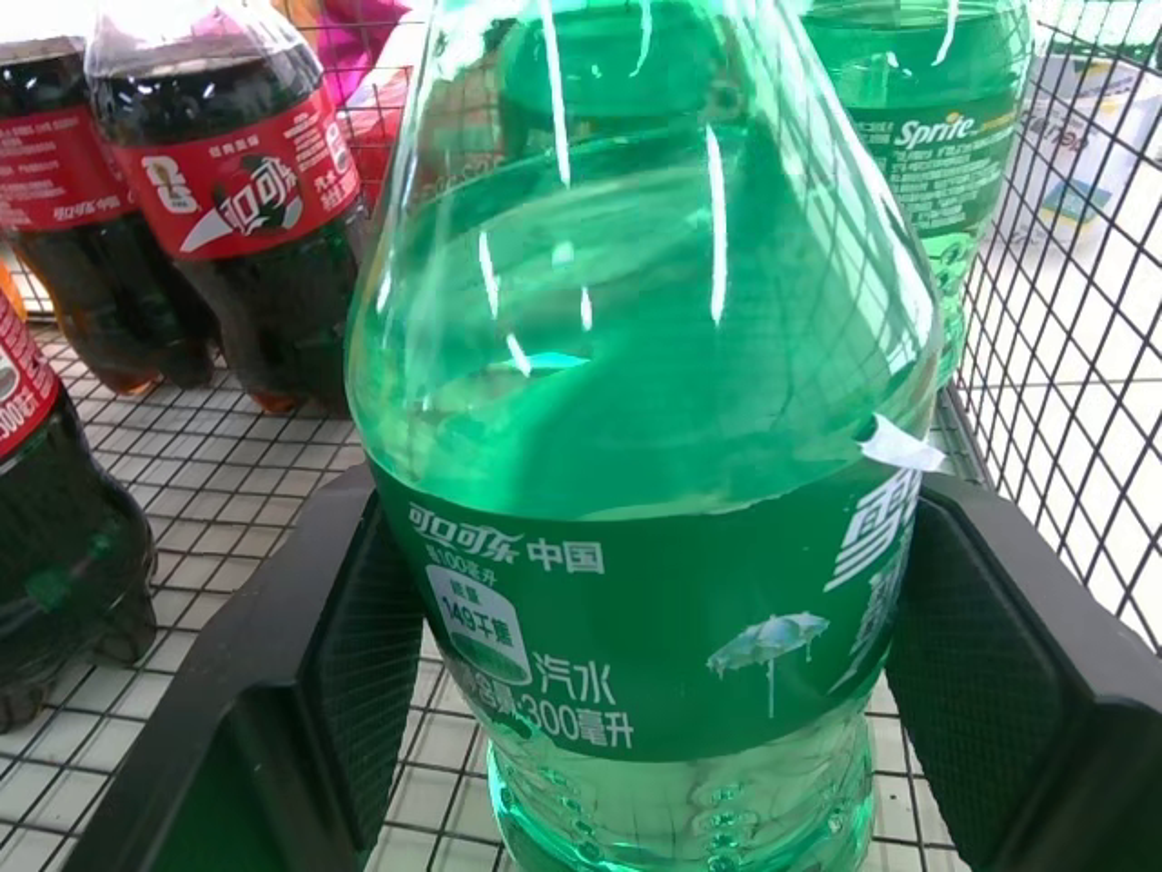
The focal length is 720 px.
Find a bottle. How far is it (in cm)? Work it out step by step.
Pixel: (614, 600)
Edges: (362, 436), (921, 436)
Size in the image = 921 - 362 = 559 px
Real size ≈ 4.9 cm
Distance = focal length · real size / size in the image = 720 · 4.9 / 559 = 6.3 cm
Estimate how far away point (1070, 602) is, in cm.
6.2
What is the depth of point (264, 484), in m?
0.239
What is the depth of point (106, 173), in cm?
21.4
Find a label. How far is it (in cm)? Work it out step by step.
Pixel: (251, 189)
Edges: (144, 211), (350, 153)
Size in the image = √((350 - 144)² + (211 - 153)²) = 214 px
Real size ≈ 5.9 cm
Distance = focal length · real size / size in the image = 720 · 5.9 / 214 = 19.9 cm
